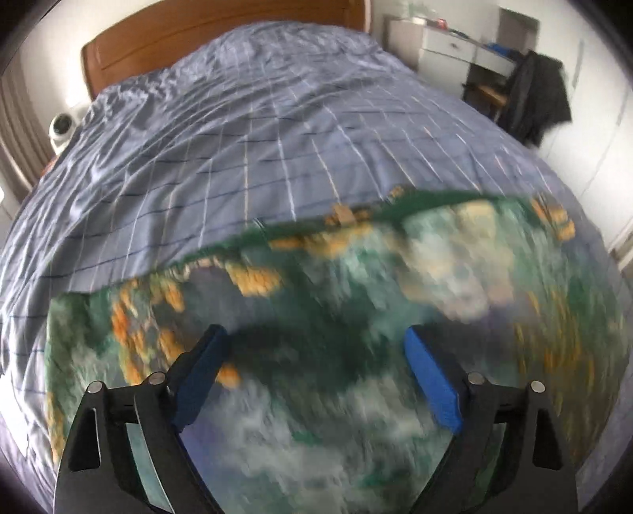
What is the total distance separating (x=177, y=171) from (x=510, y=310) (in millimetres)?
381

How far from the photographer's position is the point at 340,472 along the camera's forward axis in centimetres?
7.1

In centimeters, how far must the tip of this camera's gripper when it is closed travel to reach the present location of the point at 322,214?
13.1

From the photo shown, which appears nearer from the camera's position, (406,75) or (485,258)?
(485,258)

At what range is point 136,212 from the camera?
241mm

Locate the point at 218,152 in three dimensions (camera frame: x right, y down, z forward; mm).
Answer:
(-137, -156, 304)

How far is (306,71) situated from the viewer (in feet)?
2.002

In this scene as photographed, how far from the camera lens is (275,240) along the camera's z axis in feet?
0.445

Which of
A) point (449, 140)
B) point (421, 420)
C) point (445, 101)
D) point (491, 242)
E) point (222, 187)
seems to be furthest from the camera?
point (445, 101)

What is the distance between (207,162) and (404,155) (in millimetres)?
268

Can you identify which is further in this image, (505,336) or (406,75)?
(406,75)

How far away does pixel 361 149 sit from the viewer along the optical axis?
0.993 feet

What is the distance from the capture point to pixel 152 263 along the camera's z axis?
0.669 feet

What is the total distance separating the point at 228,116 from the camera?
389mm

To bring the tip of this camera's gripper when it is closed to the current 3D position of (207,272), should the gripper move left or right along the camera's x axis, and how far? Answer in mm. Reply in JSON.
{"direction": "left", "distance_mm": 59}

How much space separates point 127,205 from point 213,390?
0.933 ft

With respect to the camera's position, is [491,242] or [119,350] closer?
[119,350]

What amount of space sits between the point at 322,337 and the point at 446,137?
40.9 cm

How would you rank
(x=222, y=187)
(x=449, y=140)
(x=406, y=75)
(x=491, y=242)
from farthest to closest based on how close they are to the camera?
(x=406, y=75) > (x=449, y=140) > (x=222, y=187) > (x=491, y=242)

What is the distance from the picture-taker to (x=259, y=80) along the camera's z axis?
1.898 ft

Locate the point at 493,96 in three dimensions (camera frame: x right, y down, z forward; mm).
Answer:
(1245, -1161, 1058)

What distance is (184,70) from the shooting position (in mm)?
727

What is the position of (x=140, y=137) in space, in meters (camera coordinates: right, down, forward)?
(-0.392, -0.281, 0.393)

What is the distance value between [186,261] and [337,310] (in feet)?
0.305

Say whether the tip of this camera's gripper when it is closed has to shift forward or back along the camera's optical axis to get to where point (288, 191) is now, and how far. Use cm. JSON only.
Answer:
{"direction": "forward", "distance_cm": 12.6}

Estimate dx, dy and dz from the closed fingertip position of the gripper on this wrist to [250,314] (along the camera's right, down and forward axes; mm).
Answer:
(-31, -10, -18)
